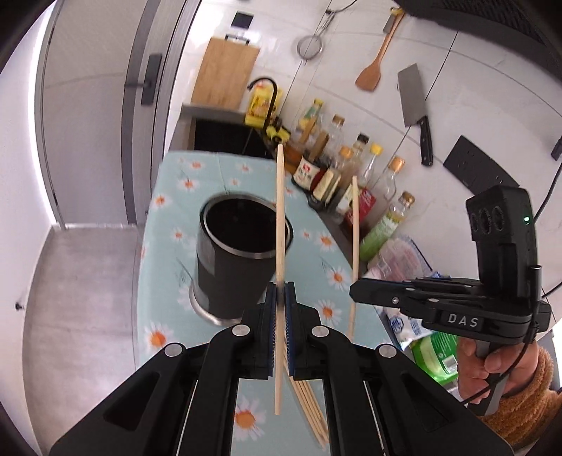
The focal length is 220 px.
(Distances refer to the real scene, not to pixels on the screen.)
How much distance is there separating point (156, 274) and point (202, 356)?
29.9 cm

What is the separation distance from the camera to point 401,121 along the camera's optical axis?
457 millimetres

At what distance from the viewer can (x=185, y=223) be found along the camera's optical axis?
1.364 feet

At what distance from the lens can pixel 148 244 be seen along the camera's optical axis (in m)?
0.349

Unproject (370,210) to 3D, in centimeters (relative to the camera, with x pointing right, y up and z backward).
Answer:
(22.4, 6.3, -51.9)

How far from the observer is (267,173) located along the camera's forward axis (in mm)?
687

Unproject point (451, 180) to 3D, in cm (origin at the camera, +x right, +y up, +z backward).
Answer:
(36.9, 11.8, -35.6)

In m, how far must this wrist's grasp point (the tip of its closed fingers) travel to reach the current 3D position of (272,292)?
0.016

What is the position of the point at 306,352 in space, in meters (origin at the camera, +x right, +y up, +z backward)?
(0.009, -0.045, -0.074)

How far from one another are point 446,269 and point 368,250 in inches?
8.13

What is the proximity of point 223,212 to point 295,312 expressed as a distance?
0.198m

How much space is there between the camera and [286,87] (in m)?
0.988

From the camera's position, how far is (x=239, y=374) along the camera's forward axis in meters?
0.067

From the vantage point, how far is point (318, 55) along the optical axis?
743 mm

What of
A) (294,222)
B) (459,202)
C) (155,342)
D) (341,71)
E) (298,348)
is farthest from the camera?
(341,71)

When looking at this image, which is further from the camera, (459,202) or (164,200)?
(164,200)

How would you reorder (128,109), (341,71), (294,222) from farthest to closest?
1. (128,109)
2. (341,71)
3. (294,222)

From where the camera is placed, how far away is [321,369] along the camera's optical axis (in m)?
0.067

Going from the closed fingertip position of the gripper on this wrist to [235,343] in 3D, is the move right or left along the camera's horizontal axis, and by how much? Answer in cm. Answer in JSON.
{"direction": "left", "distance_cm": 1.7}

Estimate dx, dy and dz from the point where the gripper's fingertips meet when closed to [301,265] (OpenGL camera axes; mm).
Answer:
(41, -30, -319)

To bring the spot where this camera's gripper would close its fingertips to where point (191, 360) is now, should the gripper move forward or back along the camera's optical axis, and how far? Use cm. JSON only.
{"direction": "back", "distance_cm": 6.1}

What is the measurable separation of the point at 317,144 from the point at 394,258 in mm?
380

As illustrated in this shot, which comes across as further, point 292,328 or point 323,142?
point 323,142

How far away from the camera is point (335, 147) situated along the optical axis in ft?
1.934

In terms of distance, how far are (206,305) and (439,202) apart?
0.501m

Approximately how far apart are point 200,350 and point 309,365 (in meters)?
0.043
